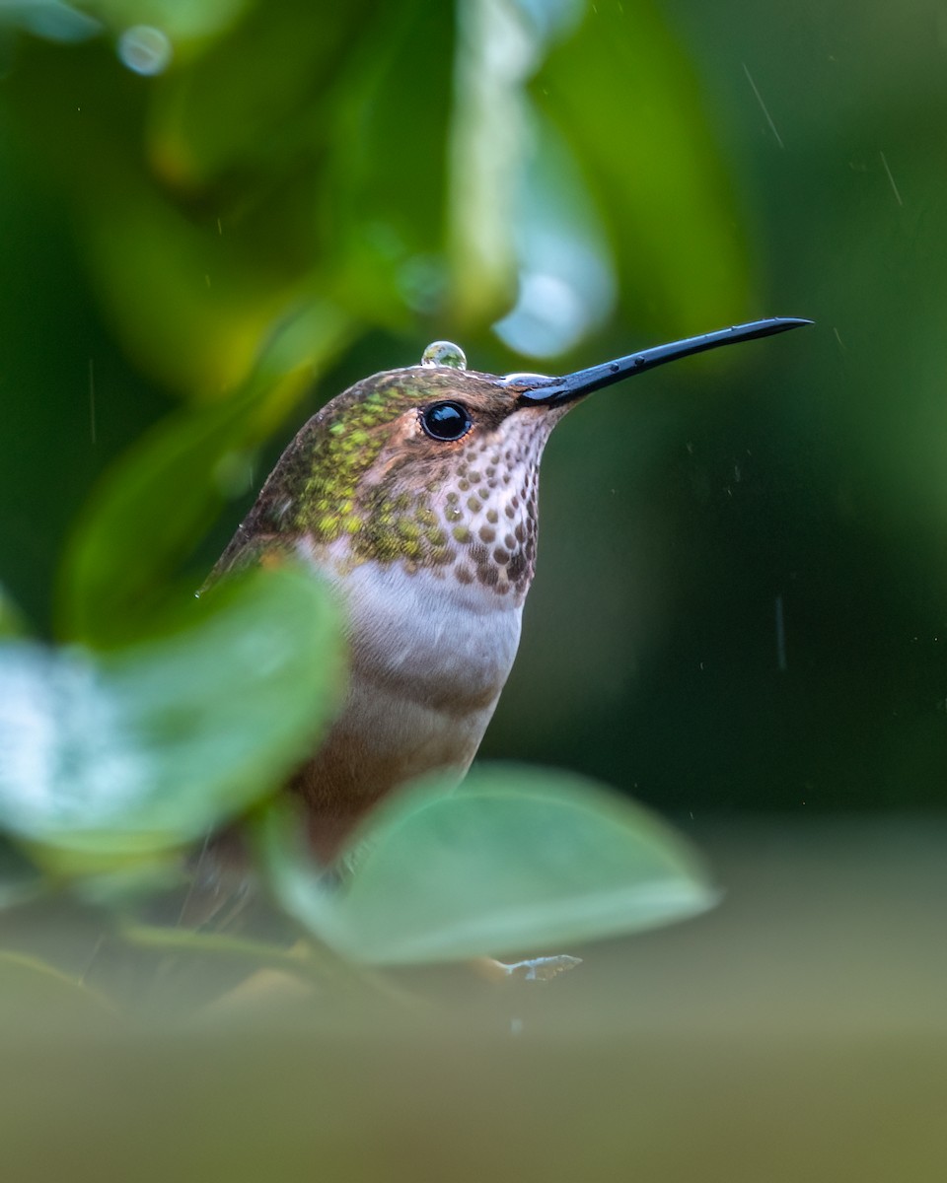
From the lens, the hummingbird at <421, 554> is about 113 millimetres away.
